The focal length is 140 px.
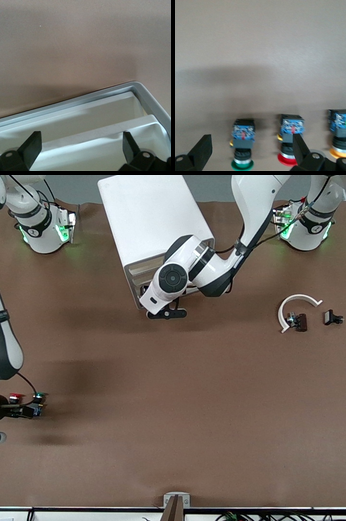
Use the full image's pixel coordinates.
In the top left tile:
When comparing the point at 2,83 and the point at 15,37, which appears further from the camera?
the point at 2,83

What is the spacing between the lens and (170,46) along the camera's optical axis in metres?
0.188

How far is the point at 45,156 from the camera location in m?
0.161

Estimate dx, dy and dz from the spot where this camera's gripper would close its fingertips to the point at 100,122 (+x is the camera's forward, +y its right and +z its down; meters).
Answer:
(0.053, 0.028, -0.006)

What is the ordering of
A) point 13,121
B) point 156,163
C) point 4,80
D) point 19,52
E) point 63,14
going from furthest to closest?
point 13,121, point 4,80, point 19,52, point 63,14, point 156,163

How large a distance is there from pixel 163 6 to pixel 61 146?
0.202 meters

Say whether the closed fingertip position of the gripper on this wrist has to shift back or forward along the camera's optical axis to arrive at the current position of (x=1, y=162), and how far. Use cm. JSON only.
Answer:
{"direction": "back", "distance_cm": 6.6}

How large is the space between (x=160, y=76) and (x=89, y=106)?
12.2 cm

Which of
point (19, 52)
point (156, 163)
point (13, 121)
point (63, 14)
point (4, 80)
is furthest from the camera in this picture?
point (13, 121)

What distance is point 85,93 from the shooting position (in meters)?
0.222

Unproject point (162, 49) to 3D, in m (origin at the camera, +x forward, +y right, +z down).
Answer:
(0.189, 0.108, -0.051)

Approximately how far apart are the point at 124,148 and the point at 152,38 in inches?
5.61

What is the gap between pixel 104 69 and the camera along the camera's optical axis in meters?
0.201

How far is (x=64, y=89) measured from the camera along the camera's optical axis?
21.6 centimetres

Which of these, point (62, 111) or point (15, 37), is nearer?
point (15, 37)

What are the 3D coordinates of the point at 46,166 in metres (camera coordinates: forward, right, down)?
(0.172, -0.048, 0.101)

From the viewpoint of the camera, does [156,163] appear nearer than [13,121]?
Yes

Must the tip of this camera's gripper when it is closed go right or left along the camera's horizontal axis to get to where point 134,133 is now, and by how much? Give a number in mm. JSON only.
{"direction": "right", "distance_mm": 60}

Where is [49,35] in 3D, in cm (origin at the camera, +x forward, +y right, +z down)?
(17.1, -4.4, -6.1)

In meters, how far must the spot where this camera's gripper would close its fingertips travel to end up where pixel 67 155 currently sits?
0.026

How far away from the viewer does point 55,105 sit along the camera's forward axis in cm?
21.7

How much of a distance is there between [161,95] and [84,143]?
0.543ft

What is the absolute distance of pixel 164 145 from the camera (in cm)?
14.7

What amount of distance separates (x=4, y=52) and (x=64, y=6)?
9.5cm

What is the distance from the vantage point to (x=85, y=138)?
0.511 feet

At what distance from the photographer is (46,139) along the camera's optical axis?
228 mm

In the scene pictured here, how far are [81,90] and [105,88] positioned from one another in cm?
3.9
